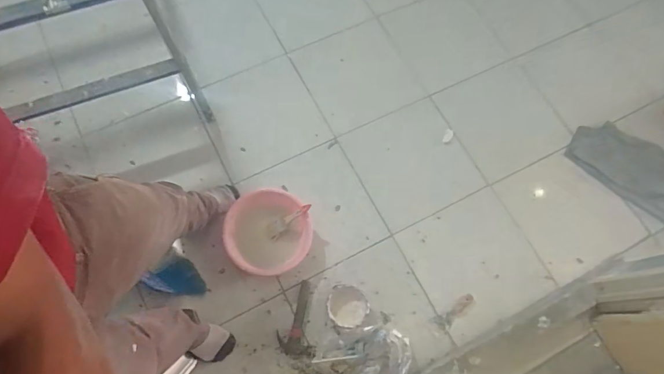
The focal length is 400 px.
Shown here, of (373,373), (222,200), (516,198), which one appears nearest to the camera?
(373,373)

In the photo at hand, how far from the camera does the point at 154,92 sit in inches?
53.58

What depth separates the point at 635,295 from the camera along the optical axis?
1135 mm

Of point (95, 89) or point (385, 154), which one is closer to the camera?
point (95, 89)

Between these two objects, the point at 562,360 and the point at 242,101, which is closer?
the point at 562,360

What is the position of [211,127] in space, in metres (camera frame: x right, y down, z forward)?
(-0.427, -0.211, 1.416)

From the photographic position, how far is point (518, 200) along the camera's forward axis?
1428mm

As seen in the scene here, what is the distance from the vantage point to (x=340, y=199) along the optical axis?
4.587 ft

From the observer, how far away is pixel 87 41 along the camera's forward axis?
1.475m

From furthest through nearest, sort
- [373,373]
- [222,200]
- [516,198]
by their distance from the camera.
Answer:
1. [516,198]
2. [222,200]
3. [373,373]

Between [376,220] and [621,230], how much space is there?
0.833m

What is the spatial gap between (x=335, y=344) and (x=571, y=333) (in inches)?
27.46

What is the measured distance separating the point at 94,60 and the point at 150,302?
3.049ft

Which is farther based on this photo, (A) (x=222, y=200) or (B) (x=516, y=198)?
(B) (x=516, y=198)

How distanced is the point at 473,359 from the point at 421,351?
15.4cm

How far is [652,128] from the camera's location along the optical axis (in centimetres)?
162.1

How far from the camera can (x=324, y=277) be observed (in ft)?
4.242

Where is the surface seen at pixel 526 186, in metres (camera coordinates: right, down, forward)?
(0.681, -0.002, 1.440)

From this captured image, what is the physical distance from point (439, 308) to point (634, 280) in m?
0.527

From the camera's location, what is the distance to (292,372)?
1.197 m

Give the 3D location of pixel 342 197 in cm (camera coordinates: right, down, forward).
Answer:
(3.4, 3.5, 139.8)

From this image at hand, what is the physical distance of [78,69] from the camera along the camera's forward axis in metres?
1.448

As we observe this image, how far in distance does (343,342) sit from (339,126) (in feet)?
2.433
